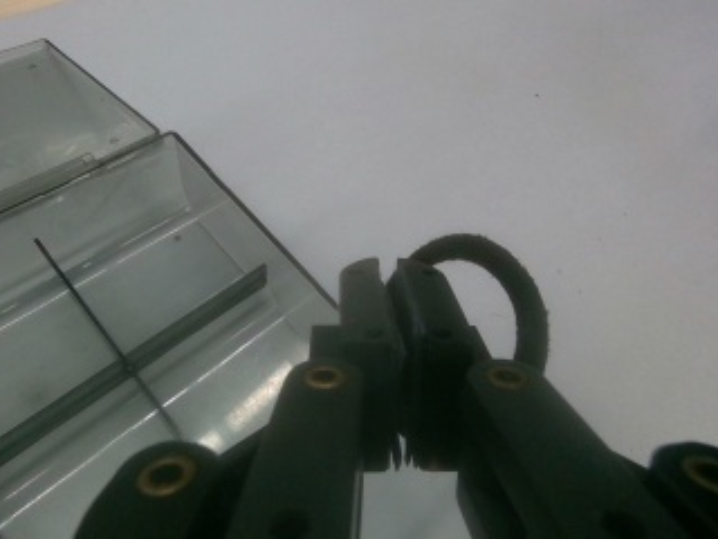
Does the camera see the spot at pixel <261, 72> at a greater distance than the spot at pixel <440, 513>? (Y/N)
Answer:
Y
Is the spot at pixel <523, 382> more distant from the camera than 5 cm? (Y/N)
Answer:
Y
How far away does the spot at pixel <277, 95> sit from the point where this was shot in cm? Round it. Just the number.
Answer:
27
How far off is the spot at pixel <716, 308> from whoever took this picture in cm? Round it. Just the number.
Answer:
25
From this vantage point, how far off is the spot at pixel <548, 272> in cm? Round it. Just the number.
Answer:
24
